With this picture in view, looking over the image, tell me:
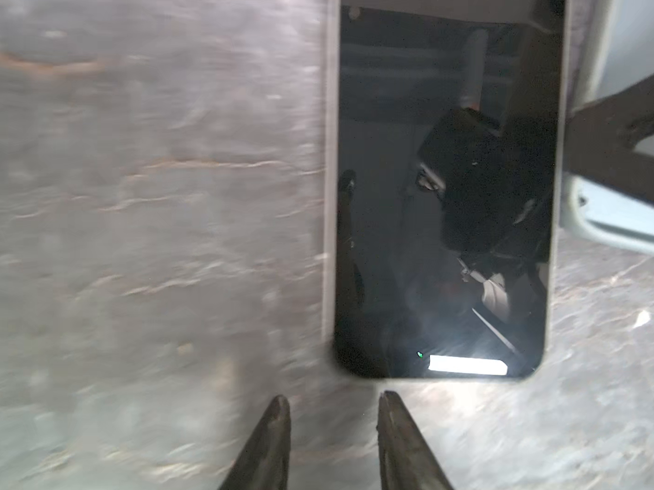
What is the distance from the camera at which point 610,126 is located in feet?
0.280

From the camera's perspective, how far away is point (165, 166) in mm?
100

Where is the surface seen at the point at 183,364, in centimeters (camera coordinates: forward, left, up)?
(10.3, 4.6, -3.6)

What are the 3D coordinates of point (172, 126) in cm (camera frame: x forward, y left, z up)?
(10.0, 4.9, 3.5)

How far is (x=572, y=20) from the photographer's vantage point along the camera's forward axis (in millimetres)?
103

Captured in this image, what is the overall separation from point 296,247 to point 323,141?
33mm

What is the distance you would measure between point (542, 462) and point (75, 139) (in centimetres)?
18.6

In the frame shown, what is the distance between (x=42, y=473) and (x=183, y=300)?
0.224 ft

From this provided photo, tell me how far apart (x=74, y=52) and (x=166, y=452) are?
12.2 cm

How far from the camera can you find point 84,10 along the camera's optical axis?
9.8 cm

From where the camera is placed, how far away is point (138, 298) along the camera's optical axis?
0.334 ft

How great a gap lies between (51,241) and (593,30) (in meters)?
0.191

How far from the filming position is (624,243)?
0.349 feet

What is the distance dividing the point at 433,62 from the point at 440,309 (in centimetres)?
7.7

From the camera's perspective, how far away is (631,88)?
0.081 m

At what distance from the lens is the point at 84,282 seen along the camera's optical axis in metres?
0.101

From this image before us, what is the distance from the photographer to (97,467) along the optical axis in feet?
0.340

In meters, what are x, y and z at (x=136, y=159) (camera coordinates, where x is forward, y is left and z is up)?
(0.100, 0.060, 0.025)
